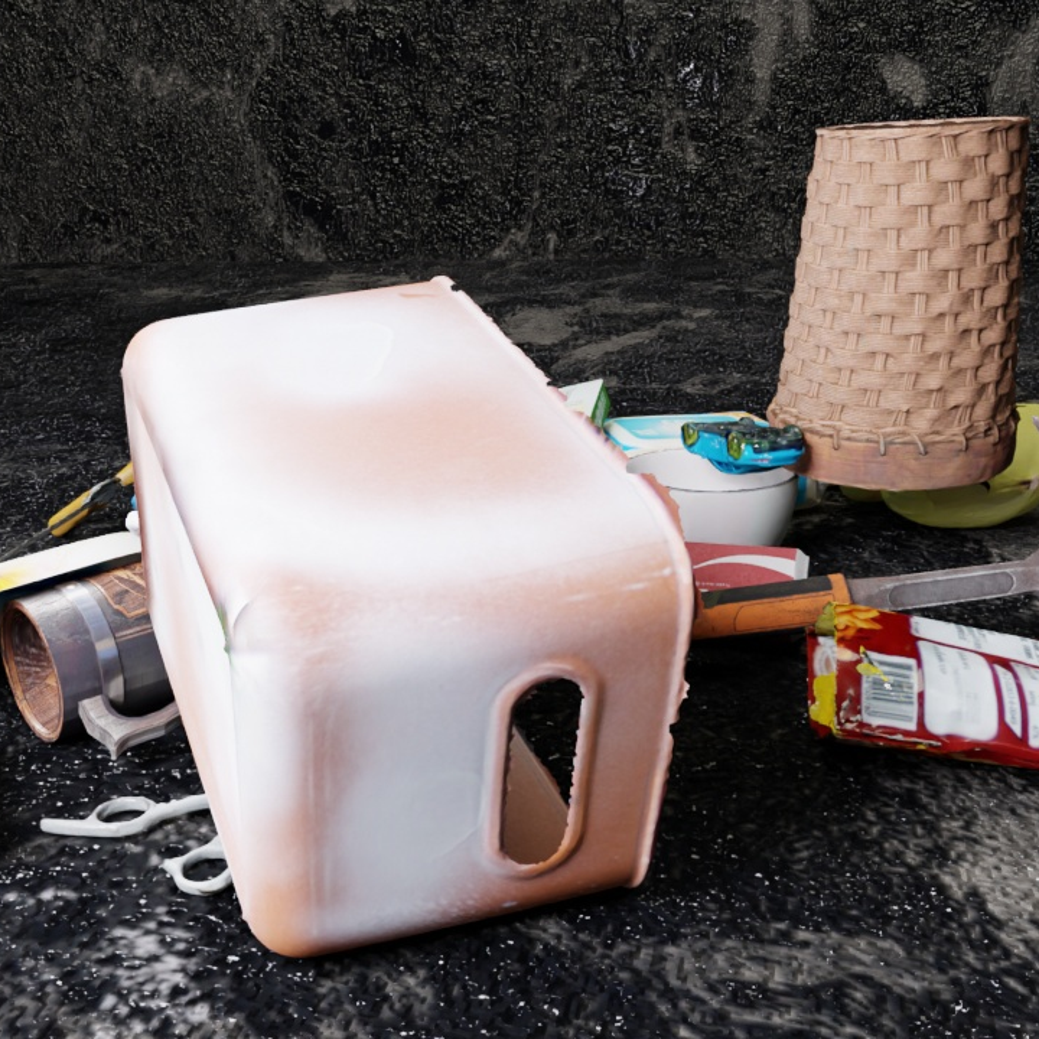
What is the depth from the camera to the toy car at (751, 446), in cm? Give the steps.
Edges: (685, 448), (805, 440)
True span across the view ≈ 7.7 cm
Span in pixels = sqrt((805 - 685)^2 + (448 - 440)^2) = 120 px
Focal length ≈ 1320 px
Depth = focal length * true span / span in pixels = 1320 * 7.7 / 120 = 84.7 cm
